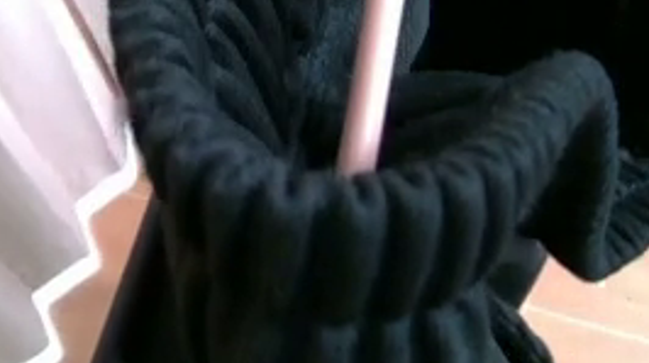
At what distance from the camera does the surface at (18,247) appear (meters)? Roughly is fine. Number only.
1.4
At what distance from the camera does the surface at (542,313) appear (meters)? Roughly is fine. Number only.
1.4
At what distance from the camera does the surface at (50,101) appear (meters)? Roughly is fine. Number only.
1.3
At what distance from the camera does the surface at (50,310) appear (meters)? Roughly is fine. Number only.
1.5
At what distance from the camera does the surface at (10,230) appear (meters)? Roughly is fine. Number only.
1.3
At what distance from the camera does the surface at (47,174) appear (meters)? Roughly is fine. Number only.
1.4
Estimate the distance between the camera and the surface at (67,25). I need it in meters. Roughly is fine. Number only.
1.3
